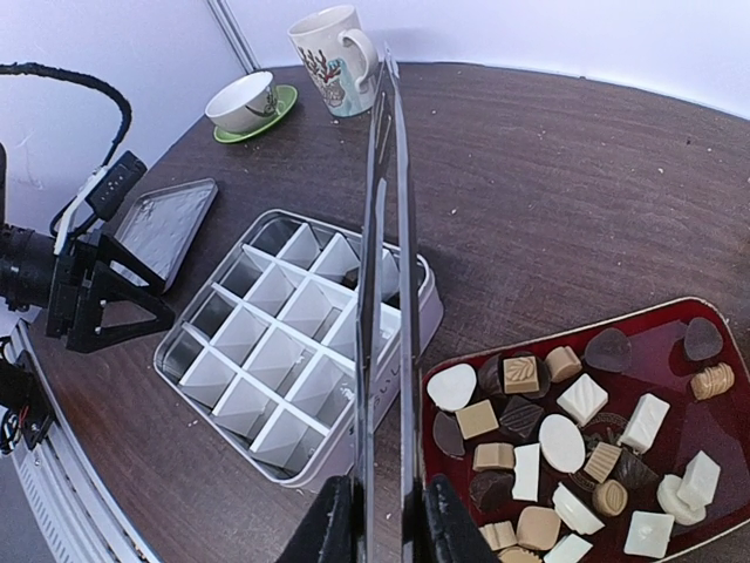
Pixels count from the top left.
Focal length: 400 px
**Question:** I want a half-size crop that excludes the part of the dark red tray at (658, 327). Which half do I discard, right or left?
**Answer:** Right.

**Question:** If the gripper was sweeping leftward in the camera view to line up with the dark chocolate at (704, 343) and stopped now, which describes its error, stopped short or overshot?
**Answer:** Overshot.

